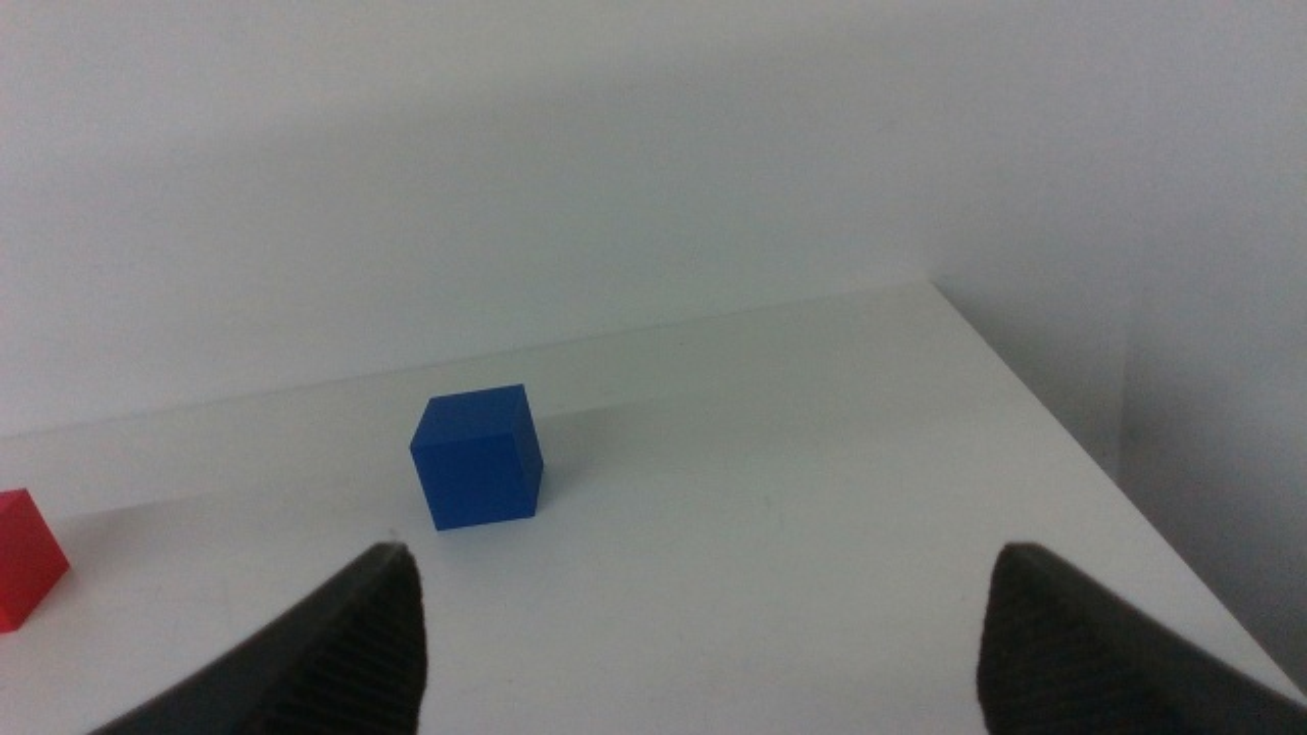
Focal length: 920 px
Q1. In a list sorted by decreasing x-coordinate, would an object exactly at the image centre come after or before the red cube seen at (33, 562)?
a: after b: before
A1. b

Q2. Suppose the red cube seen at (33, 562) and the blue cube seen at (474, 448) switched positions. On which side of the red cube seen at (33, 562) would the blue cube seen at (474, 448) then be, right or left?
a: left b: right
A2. a

